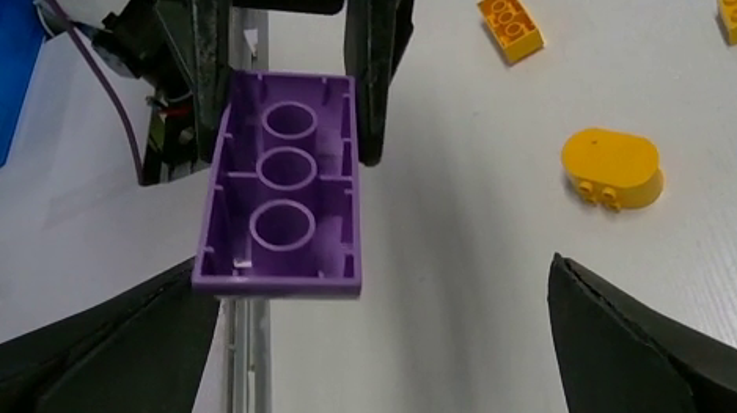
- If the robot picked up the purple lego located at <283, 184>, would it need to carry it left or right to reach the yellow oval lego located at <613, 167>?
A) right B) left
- A)
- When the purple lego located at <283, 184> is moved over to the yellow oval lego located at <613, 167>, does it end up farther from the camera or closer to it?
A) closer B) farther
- B)
